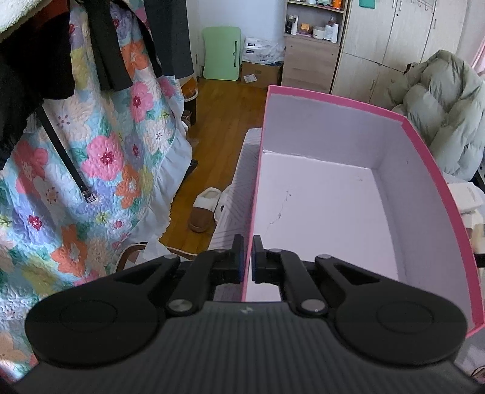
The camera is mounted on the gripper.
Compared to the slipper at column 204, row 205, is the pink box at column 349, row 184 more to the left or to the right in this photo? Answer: right
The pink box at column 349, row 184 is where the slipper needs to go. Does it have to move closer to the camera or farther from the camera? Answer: closer
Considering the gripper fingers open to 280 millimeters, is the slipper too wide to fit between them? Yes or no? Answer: no
